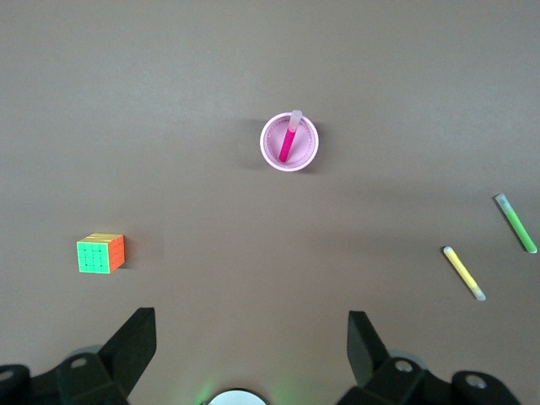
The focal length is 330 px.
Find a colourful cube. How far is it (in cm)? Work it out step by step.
Pixel: (99, 252)
Edges: (100, 233), (100, 272)
Apparent size = 272 - 233 = 39 px
Actual size: about 7.8 cm
Distance = focal length * actual size / apparent size = 330 * 7.8 / 39 = 66.0 cm
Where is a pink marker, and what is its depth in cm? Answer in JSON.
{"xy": [297, 114], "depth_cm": 48.2}
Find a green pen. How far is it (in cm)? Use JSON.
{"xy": [501, 198], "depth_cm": 59.3}
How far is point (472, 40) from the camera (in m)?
0.546
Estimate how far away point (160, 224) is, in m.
0.642
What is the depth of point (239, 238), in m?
0.640
